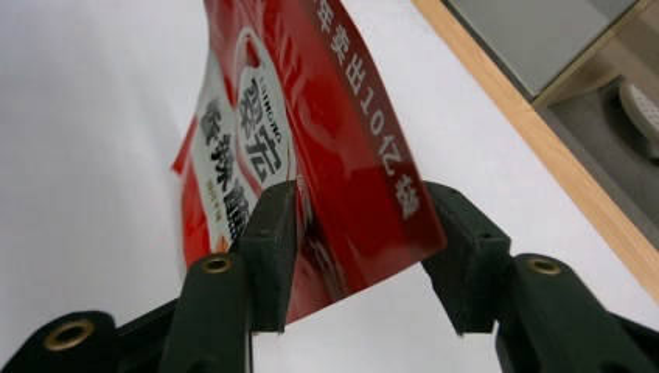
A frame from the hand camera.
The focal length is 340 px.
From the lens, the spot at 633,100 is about 56.4 inches away.
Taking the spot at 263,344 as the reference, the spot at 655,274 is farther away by 5.4 inches.
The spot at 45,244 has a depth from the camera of 9.0 inches.
